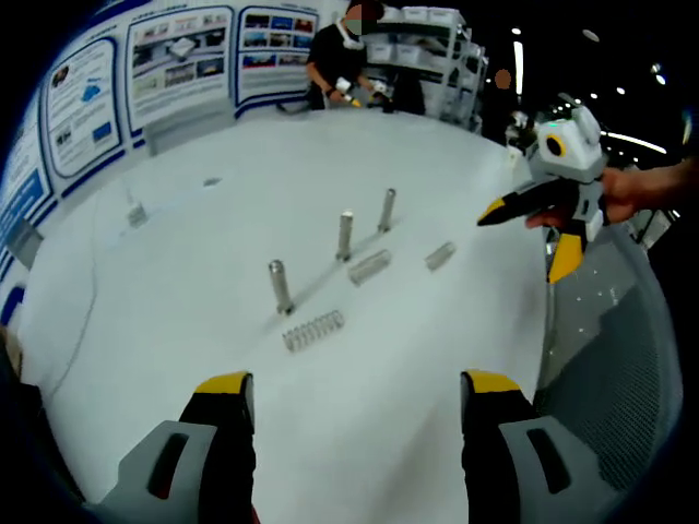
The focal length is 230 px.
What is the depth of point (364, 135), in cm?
67.7
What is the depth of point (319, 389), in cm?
15.9
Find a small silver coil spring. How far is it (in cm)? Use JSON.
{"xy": [299, 337], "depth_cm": 18.4}
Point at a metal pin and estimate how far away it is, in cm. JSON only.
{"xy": [285, 306], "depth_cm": 19.3}
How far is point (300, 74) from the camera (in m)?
1.807
